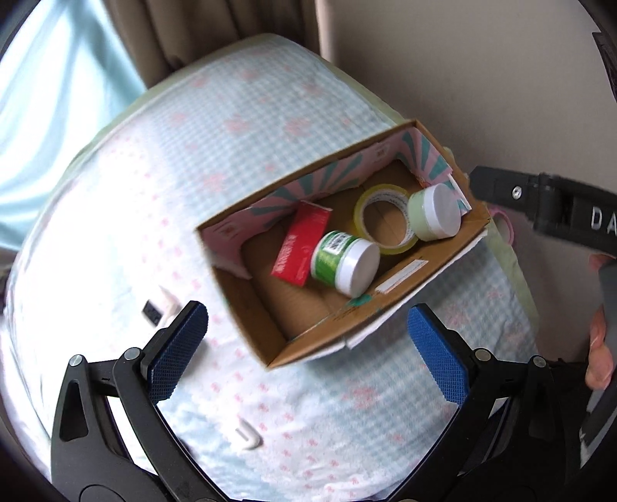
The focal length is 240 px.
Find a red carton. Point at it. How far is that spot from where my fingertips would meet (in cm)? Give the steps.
Where the fingertips would meet: at (308, 298), depth ≈ 13.1 cm
Red carton: at (300, 247), depth ≈ 29.1 cm
Ahead = object depth − fingertip depth = 29.1 − 13.1 = 16.0 cm
Right of the fingertips ≈ -1.0 cm
Down from the fingertips ≈ -2.1 cm
Distance = √(ahead² + right² + down²) = √(16.0² + (-1.0)² + (-2.1)²) = 16.2 cm
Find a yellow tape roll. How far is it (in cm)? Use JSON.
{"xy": [385, 228], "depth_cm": 33.2}
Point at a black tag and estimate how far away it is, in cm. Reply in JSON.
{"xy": [157, 309], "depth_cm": 30.2}
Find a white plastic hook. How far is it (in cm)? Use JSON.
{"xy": [246, 436], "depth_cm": 25.0}
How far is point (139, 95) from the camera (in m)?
0.58
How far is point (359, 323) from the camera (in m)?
0.21
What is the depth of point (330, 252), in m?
0.26
